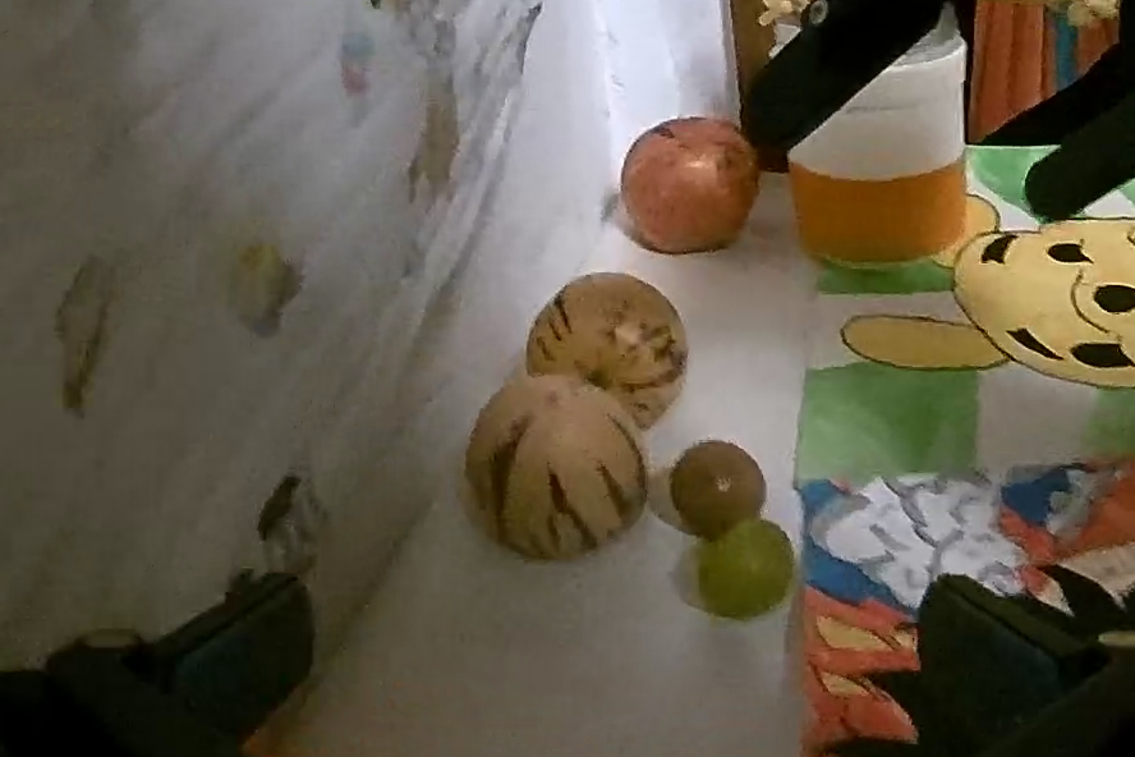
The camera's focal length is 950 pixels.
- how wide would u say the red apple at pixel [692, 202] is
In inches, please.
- I'd say 2.5 in.
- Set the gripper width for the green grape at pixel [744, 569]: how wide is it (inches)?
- About 1.1 in.
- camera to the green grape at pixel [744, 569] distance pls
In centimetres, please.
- The camera is 23.8 cm from the green grape at pixel [744, 569].
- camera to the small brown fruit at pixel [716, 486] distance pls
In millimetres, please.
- Roughly 261 mm from the viewpoint.
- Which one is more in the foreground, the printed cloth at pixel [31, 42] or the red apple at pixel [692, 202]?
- Should be the printed cloth.
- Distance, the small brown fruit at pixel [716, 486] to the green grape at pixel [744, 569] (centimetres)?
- Looks like 3.0 cm.
